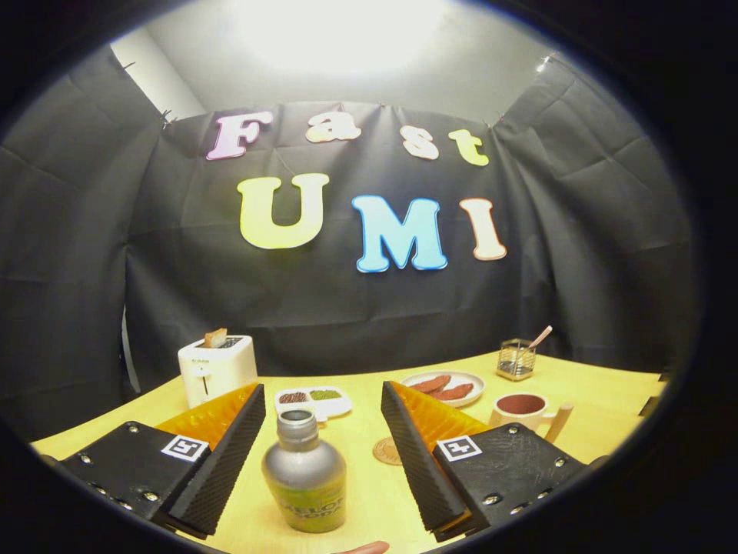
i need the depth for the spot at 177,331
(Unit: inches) 25
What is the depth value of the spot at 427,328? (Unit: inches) 33
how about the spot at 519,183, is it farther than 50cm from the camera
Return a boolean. True
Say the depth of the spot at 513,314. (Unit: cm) 93
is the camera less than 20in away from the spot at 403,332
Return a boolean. False
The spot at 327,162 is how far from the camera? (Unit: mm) 846
